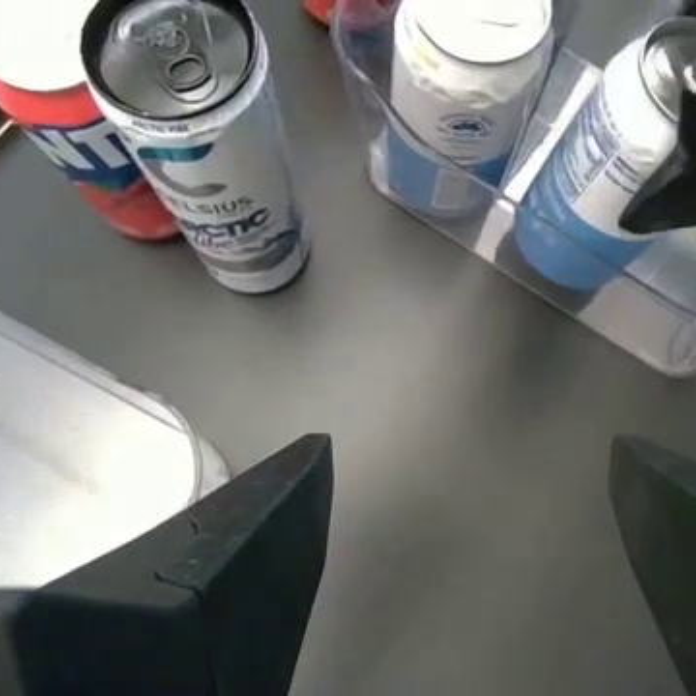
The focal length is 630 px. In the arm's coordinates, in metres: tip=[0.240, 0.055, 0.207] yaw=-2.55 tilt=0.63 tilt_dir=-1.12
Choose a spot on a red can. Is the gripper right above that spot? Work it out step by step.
Red can: at (29, 28)
Where the gripper would land: (404, 507)
Offset right in the image ~ -0.147 m
Offset up in the image ~ 0.166 m
Image right, in the arm's axes = (cos(yaw), sin(yaw)) = (cos(-2.55), sin(-2.55)) = (-0.830, -0.558)
Image up, in the arm's axes = (-sin(yaw), cos(yaw)) = (0.558, -0.830)
Move = offset right * image right + offset up * image up = -0.147 * (-0.830, -0.558) + 0.166 * (0.558, -0.830) = (0.215, -0.056) m
New position = tip + move = (0.240, 0.055) + (0.215, -0.056) = (0.455, -0.001) m
Length of the move = sqrt(0.215**2 + (-0.056)**2) = 0.222 m
Lined up (within 0.02 m)? 0.222 >= 0.02, so no
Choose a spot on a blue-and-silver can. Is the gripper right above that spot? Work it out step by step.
Blue-and-silver can: at (472, 45)
Where the gripper would land: (404, 507)
Offset right in the image ~ 0.017 m
Offset up in the image ~ 0.167 m
Image right, in the arm's axes = (cos(yaw), sin(yaw)) = (cos(-2.55), sin(-2.55)) = (-0.830, -0.558)
Image up, in the arm's axes = (-sin(yaw), cos(yaw)) = (0.558, -0.830)
Move = offset right * image right + offset up * image up = 0.017 * (-0.830, -0.558) + 0.167 * (0.558, -0.830) = (0.079, -0.148) m
New position = tip + move = (0.240, 0.055) + (0.079, -0.148) = (0.319, -0.093) m
Length of the move = sqrt(0.079**2 + (-0.148)**2) = 0.168 m
Lined up (within 0.02 m)? 0.168 >= 0.02, so no
